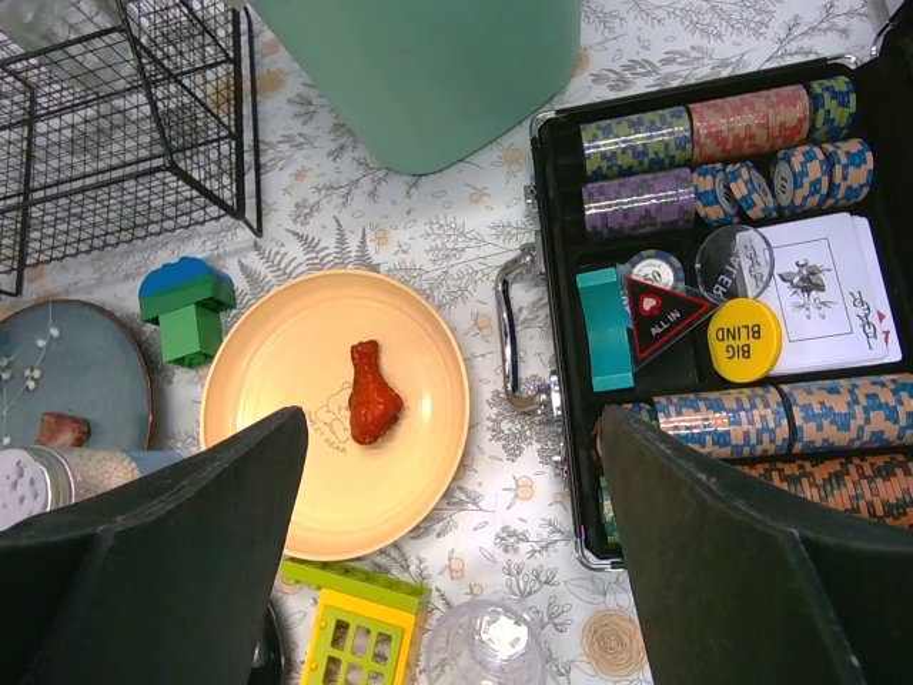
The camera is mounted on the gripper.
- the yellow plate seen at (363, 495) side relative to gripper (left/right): Left
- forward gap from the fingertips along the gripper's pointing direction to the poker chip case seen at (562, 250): 19.6 cm
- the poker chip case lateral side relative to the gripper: Right
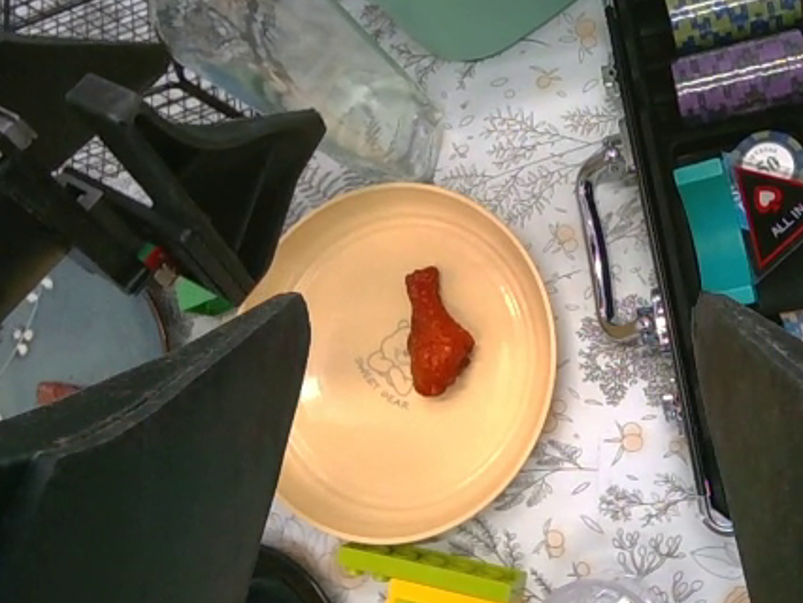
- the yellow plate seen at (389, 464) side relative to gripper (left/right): Left
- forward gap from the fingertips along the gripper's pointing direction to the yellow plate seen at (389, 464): 8.1 cm
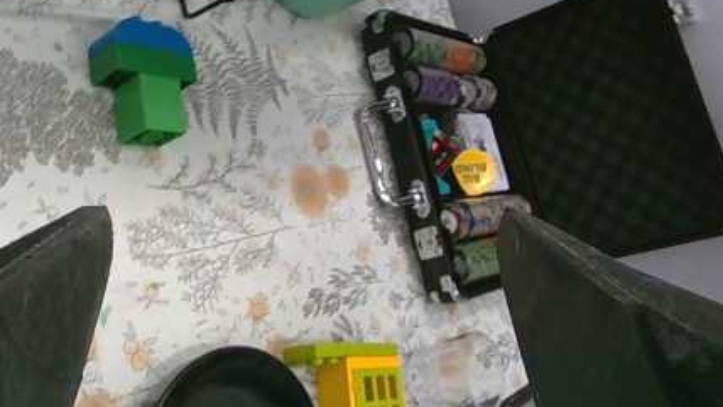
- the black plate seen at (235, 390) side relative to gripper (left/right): Left
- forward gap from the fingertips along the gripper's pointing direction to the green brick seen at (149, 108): 20.2 cm
